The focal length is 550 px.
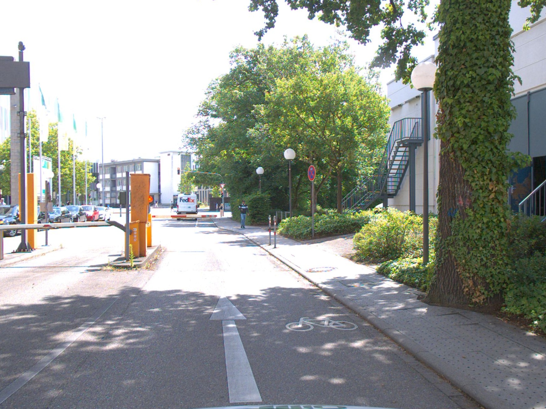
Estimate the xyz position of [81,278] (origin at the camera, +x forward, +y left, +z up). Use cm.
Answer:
(1075, 374, -139)

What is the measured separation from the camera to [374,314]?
727 cm

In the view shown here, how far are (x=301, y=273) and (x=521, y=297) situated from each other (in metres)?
5.85

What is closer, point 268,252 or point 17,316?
point 17,316

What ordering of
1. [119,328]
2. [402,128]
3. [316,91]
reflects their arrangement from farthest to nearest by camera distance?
[402,128], [316,91], [119,328]

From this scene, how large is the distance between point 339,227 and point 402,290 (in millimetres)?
12667

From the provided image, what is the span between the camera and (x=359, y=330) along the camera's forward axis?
6.47 metres

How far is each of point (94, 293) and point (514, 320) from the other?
6345 mm

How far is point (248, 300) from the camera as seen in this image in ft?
28.1

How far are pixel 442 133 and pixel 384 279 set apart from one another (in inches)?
144

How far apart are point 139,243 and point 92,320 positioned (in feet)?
24.0

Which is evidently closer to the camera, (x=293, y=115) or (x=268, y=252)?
(x=268, y=252)

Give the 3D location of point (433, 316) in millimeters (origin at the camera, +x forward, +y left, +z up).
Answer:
(7005, -2046, -1359)

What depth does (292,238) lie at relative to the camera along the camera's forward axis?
23.6 m

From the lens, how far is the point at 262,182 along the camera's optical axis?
4444cm

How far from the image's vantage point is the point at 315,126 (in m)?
27.5

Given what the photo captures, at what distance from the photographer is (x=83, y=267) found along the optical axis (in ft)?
42.2

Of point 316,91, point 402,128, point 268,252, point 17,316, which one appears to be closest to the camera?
point 17,316

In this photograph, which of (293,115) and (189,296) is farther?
(293,115)

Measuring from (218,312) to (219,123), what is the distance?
51178 mm

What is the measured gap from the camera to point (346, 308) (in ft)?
26.1

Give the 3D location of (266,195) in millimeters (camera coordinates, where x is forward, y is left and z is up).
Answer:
(38902, 483, 618)

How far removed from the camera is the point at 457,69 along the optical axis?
730cm
